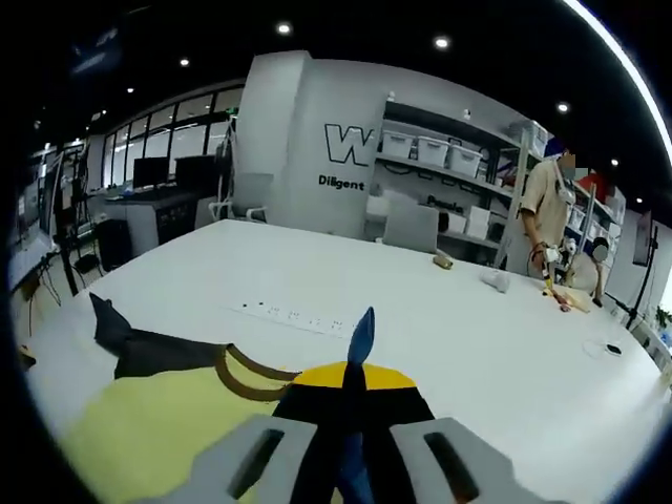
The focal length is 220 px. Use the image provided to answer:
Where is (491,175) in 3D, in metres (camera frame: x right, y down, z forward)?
(1.787, -1.092, 2.188)

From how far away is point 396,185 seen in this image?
238.3 centimetres

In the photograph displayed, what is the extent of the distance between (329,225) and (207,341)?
236.7 cm

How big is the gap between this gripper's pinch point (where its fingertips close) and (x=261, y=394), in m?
0.19

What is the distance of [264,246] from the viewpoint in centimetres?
71.8

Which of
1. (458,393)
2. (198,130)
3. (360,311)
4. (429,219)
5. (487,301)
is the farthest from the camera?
(198,130)

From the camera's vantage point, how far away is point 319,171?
2389mm

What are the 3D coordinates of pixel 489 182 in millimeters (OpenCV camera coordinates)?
(1757, -1011, 2219)

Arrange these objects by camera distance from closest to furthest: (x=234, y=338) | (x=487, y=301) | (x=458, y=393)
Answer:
(x=458, y=393) → (x=234, y=338) → (x=487, y=301)

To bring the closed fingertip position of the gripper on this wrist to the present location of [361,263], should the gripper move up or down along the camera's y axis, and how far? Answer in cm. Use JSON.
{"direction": "up", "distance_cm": 5.7}

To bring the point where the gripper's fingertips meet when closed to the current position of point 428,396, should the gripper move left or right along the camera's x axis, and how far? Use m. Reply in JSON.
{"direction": "right", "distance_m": 0.107}

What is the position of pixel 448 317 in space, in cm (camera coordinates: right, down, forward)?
(23.8, 12.9, 47.8)

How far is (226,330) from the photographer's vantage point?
32.8 centimetres

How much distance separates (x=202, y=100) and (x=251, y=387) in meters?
4.34

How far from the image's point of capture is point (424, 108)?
1535mm

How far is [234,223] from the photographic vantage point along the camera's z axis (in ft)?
3.04

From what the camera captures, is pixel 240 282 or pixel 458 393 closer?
pixel 458 393

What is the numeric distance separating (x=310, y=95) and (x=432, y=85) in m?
1.48

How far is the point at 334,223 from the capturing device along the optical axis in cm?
257.1

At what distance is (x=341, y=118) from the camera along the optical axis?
214.7cm

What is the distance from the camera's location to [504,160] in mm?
2095

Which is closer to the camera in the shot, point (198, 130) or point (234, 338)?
point (234, 338)

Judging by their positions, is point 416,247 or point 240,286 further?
point 416,247

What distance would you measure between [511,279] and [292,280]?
939 mm

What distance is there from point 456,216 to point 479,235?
1.075 ft

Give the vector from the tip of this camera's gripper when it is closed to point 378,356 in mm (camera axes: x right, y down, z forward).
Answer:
(38, 98, 214)

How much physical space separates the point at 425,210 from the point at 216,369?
177.4 centimetres
